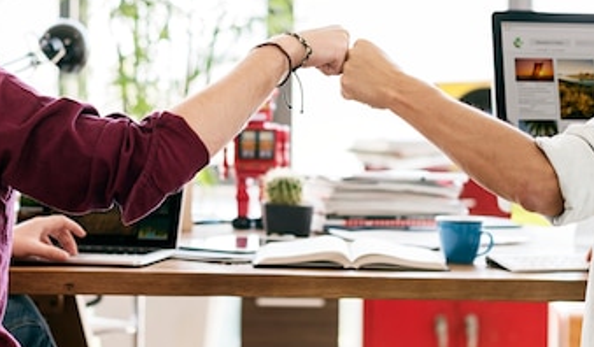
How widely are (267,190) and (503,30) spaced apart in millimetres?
646

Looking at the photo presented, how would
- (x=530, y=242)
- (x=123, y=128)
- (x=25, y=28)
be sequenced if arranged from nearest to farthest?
(x=123, y=128), (x=530, y=242), (x=25, y=28)

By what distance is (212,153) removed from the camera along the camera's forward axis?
1.59 meters

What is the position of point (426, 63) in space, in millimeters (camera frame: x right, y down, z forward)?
(519, -438, 4724)

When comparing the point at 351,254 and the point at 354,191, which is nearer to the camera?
the point at 351,254

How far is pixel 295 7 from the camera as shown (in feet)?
15.4

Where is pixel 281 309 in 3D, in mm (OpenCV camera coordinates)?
(-52, 449, 3936)

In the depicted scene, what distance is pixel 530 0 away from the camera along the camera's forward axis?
4789mm

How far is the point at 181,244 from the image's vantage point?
235cm

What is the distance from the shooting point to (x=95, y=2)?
4577 mm

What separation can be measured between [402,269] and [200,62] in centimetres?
256

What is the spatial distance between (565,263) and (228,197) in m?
2.43

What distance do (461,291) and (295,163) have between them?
2882mm

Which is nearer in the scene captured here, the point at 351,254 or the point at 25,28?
the point at 351,254

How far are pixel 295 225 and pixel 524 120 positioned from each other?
1.84 feet

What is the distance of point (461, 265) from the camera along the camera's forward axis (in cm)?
213

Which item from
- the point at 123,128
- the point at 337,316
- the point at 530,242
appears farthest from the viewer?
the point at 337,316

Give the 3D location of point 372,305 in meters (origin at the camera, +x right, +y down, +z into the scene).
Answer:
(0.26, 0.45, 4.02)

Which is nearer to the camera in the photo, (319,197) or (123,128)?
(123,128)

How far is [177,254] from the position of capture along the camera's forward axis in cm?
215

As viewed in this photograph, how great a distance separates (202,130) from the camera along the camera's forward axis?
5.16 feet

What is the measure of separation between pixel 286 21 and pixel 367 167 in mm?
974

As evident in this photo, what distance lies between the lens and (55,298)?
2526 mm
